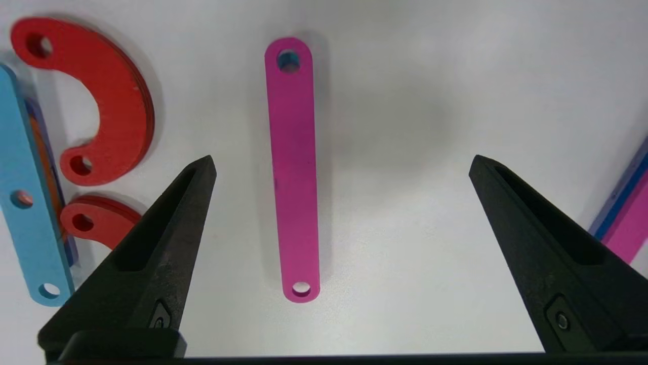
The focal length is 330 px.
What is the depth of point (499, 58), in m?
0.147
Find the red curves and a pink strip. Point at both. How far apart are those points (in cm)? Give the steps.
Red curves: pixel (107, 107), depth: about 13.9 cm
Pink strip: pixel (293, 167), depth: about 15.1 cm
Difference in the image plane: about 8.3 cm
Depth difference = 15.1 - 13.9 = 1.2 cm
Distance = sqrt(difference in the image plane^2 + depth difference^2) = sqrt(8.3^2 + 1.2^2) = 8.4 cm
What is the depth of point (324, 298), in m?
0.187
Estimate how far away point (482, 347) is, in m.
0.204
